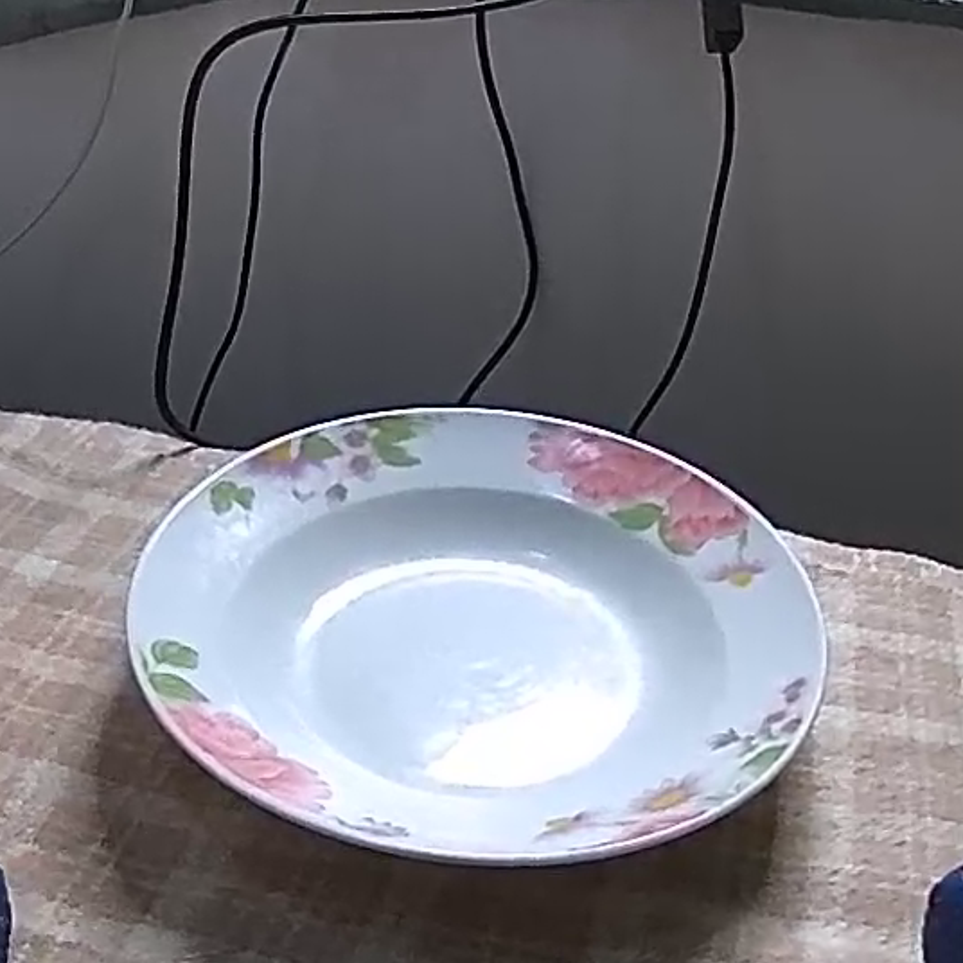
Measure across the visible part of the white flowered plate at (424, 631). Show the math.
Actual size ≈ 17.5 cm
Edges: (130, 605), (825, 668)
Size in pixels = sqrt((825 - 130)^2 + (668 - 605)^2) = 698 px
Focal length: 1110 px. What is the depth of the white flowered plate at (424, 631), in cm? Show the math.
Distance from the camera = focal length * actual size / size in pixels = 1110 * 17.5 / 698 = 27.8 cm
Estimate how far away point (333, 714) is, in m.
0.276
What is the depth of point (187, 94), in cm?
45.9
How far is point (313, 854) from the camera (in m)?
0.251
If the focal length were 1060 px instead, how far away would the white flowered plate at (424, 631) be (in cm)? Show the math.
Distance from the camera = focal length * actual size / size in pixels = 1060 * 17.5 / 698 = 26.6 cm
